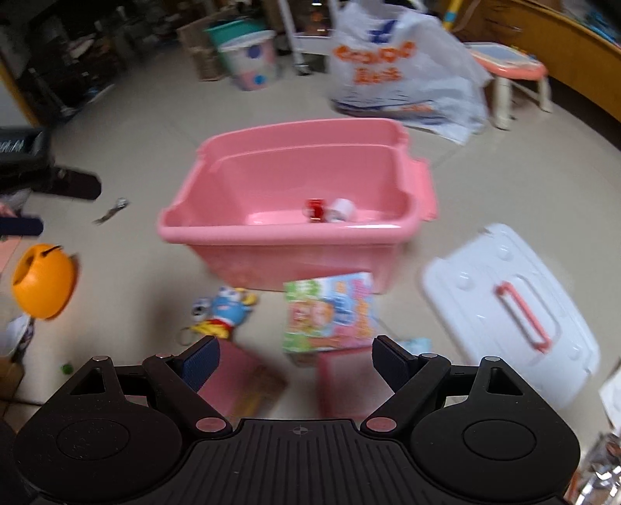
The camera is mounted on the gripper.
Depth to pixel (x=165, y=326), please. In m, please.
0.41 metres
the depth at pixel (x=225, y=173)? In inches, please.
16 inches
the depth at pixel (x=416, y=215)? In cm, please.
23 centimetres
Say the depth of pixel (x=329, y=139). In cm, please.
35 centimetres
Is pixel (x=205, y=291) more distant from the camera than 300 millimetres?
yep
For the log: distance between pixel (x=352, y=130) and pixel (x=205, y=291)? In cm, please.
31 centimetres
